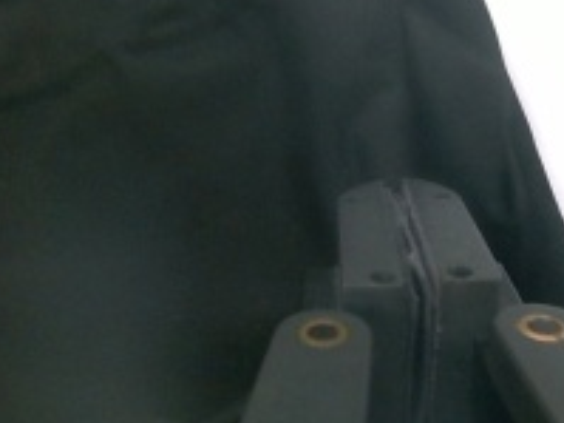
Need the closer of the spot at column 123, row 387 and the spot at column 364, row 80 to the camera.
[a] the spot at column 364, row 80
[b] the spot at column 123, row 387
[b]
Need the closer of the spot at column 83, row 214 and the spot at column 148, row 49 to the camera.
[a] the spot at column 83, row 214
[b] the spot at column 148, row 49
[a]
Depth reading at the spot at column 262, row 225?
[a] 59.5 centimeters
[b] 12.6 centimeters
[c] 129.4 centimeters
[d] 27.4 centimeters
[b]
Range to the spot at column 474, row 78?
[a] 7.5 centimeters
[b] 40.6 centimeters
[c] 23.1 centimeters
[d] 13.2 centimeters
[d]
